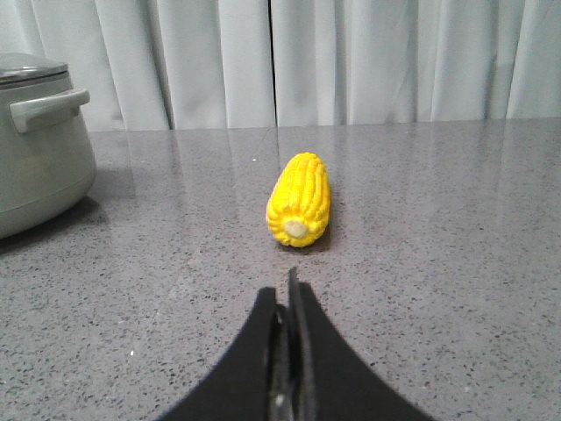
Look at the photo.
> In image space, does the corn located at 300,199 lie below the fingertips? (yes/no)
no
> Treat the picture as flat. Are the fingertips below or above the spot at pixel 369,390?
above
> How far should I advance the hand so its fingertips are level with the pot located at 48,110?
26.3 centimetres
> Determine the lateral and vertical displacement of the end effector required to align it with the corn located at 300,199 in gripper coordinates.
right: 1.3 centimetres, down: 4.7 centimetres
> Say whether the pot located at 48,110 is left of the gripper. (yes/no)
yes
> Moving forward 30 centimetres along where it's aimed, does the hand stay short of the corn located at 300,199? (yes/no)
no
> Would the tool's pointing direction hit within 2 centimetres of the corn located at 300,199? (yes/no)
no
